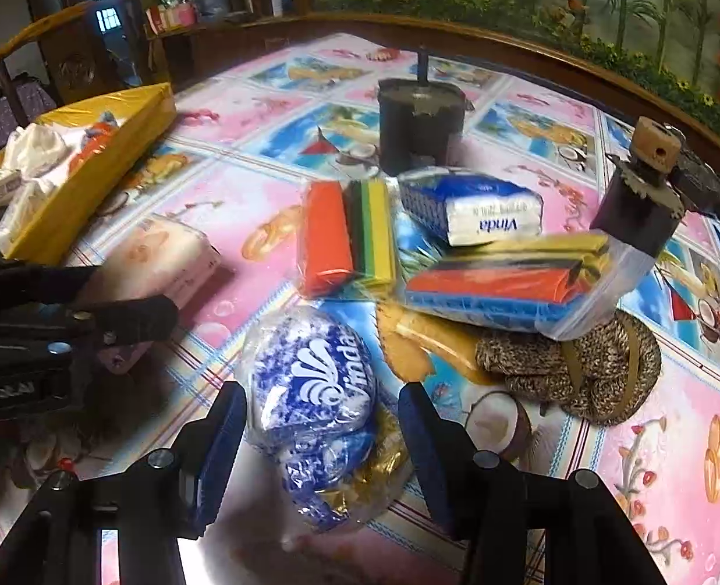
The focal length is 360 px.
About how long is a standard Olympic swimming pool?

An Olympic swimming pool is 50 metres long.

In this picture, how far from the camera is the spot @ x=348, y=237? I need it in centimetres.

17.6

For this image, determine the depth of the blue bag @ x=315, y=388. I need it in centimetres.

11.2

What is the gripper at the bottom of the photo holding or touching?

It doesn't appear to be holding anything, though a blue and white plastic package lies between its fingers.

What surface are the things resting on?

A table with a colourful patterned tablecloth

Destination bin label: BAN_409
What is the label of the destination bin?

BAN_409

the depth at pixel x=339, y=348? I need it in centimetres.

12.4

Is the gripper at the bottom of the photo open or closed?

Open

